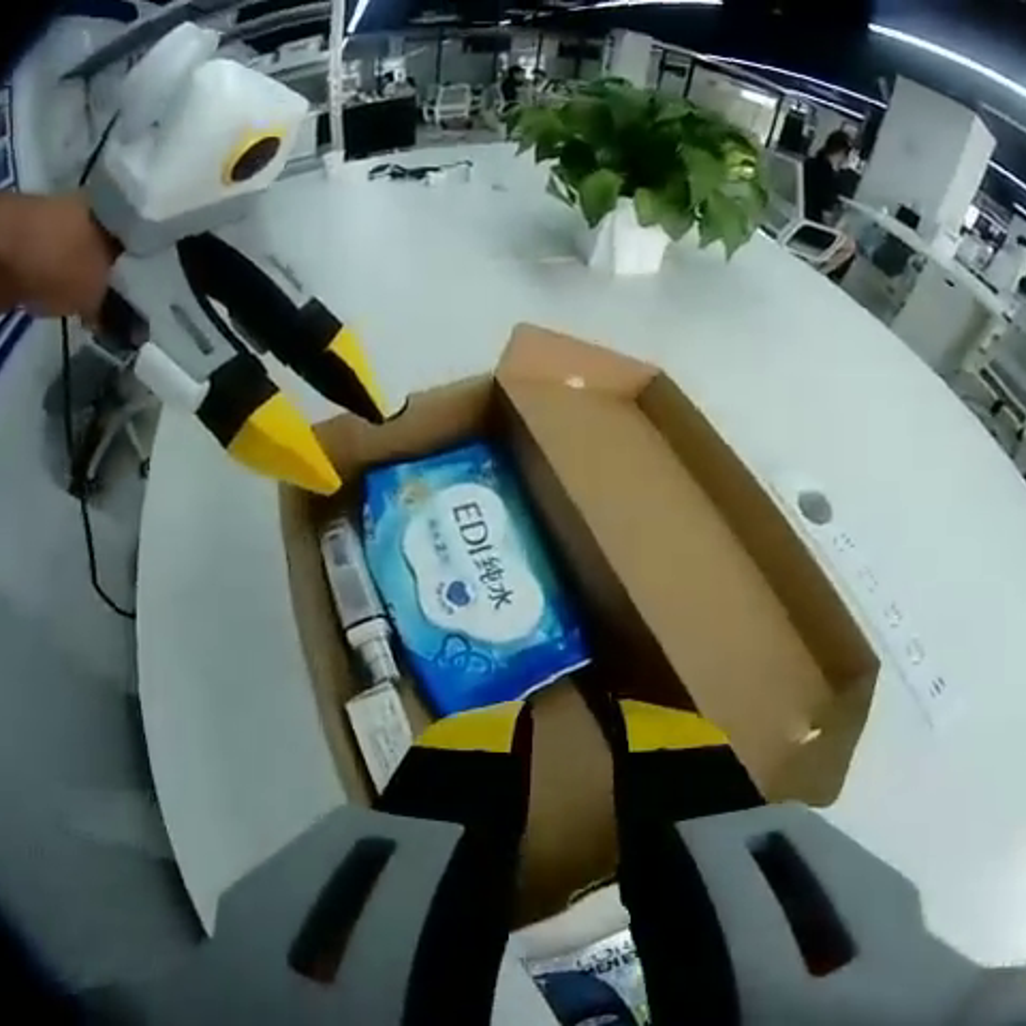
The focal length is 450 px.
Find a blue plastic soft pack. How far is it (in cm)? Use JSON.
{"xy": [482, 614], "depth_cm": 25.8}
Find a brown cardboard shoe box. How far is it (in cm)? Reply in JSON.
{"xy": [714, 614], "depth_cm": 24.0}
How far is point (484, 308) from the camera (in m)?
0.51
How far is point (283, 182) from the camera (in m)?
0.99
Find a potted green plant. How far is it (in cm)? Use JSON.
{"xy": [653, 165], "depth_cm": 42.0}
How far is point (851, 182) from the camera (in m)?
3.31
